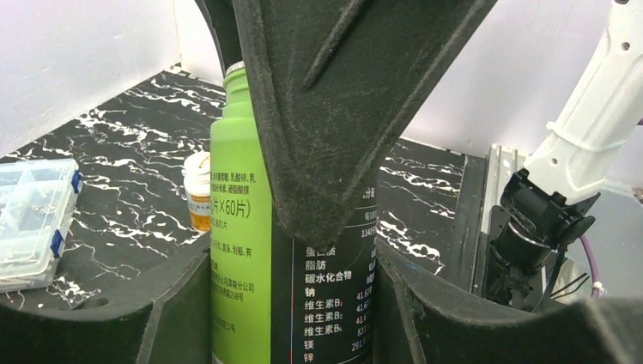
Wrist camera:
The depth of the surface at (176, 126) is 696 millimetres.
The depth of the surface at (624, 148) is 671 millimetres.
The depth of the surface at (269, 125) is 88 millimetres.
The depth of the surface at (334, 269) is 94 millimetres.
The depth of the surface at (482, 315) is 67 millimetres.
